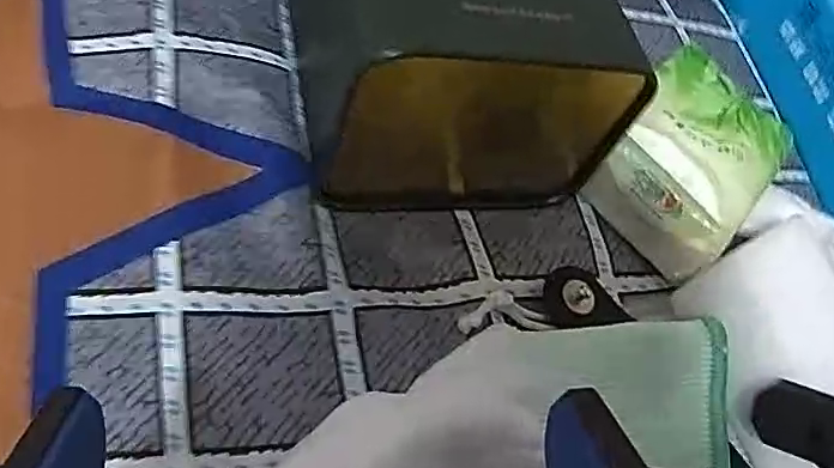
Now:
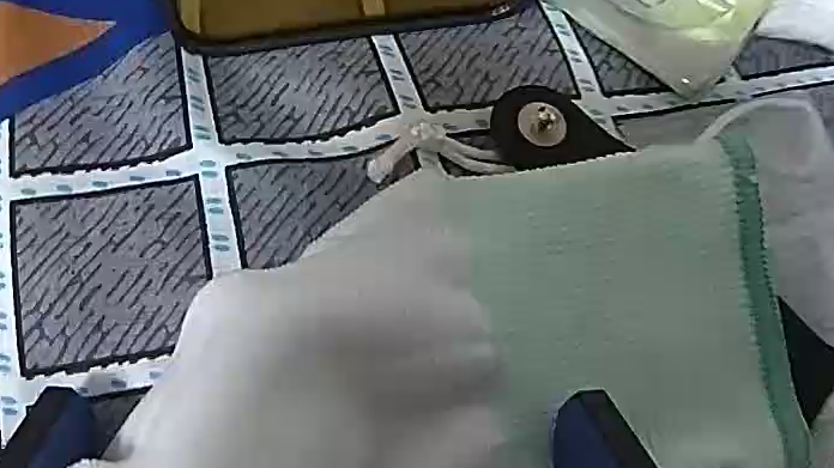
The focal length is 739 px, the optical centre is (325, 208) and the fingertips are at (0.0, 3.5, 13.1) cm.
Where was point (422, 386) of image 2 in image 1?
out of view
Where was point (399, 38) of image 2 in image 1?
[474, 215]
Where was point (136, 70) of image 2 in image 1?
[281, 215]
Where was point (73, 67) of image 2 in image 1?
[228, 202]
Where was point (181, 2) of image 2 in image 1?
[320, 165]
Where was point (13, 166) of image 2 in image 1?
[183, 282]
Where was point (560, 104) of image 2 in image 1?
[590, 283]
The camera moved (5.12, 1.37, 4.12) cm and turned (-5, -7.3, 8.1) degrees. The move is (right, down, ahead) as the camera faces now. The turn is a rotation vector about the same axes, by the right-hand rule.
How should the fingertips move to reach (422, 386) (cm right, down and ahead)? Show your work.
Same point in image 1: out of view, so can't triangulate
Estimated depth ~ 10.7 cm
Right of the camera = (x - centre x) * depth / focal length = (422 - 325) * 10.7 / 739 = 1.4 cm
Down from the camera = (y - centre y) * depth / focal length = (386 - 208) * 10.7 / 739 = 2.6 cm
Offset = (right, down, depth) - fingertips = (1.4, 2.6, 10.7) - (0.0, 3.5, 13.1) = (1.4, -0.9, -2.4) cm
Between the fingers? maybe
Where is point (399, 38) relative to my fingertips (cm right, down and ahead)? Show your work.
Same point in image 1: (474, 215)
Lens distortion: small
Corrected for the turn = (474, 215) rotated by (5, 7.3, -8.1) degrees = (571, 121)
Parallax in x = 571 - 399 = 172 px
Pixels from centre = 571 - 325 = 246 px
Depth = (focal length * move right - pixels from centre * move ahead) / parallax = (739 * 5.12 - 246 * 4.12) / 172 = (3783.68 - 1013.52) / 172 = 2770.16 / 172 = 16.1 cm
Right of the camera = (x - centre x) * depth / focal length = (399 - 325) * 16.1 / 739 = 1.6 cm
Down from the camera = (y - centre y) * depth / focal length = (38 - 208) * 16.1 / 739 = -3.7 cm
Offset = (right, down, depth) - fingertips = (1.6, -3.7, 16.1) - (0.0, 3.5, 13.1) = (1.6, -7.2, 3.0) cm
Between the fingers? no
